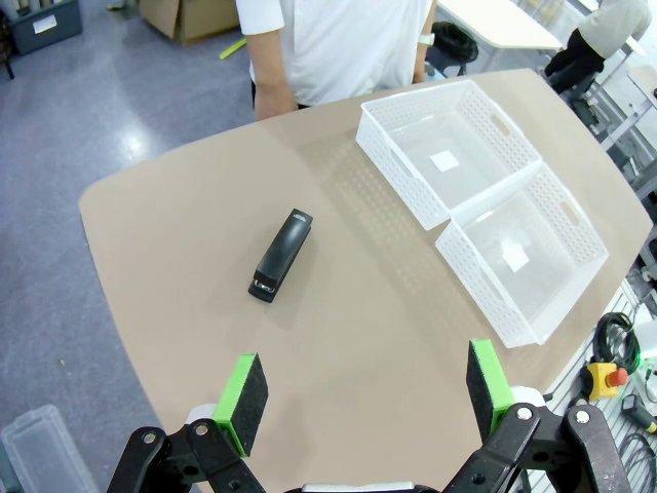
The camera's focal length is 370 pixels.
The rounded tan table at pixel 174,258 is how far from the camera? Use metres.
0.440m

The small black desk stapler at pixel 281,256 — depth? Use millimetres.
419mm

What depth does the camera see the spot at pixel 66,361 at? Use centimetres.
106.1cm

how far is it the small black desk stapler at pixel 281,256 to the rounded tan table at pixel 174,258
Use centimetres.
14.2cm

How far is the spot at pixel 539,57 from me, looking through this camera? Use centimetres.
287.7cm

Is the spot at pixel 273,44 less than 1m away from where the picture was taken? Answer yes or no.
yes

